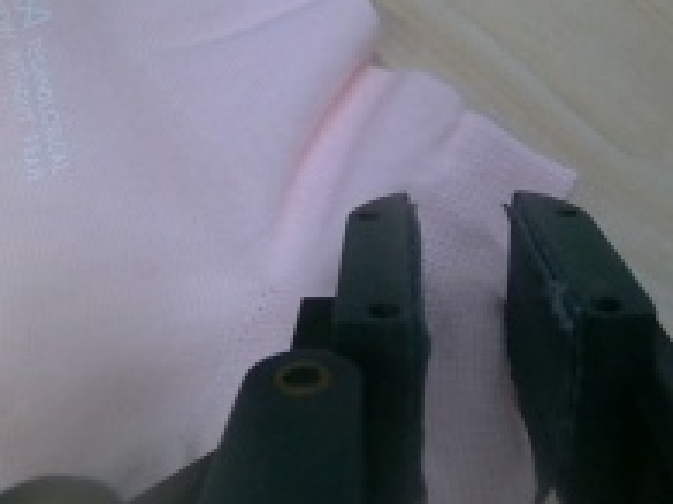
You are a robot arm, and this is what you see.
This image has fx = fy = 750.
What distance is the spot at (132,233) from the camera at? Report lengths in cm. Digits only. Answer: 11.3
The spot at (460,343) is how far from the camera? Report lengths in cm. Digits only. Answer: 9.8
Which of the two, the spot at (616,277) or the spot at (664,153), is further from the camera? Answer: spot at (664,153)
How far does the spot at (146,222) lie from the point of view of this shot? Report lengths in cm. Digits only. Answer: 11.3
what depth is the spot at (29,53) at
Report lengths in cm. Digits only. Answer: 13.9
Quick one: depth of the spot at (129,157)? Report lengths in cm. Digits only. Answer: 12.1
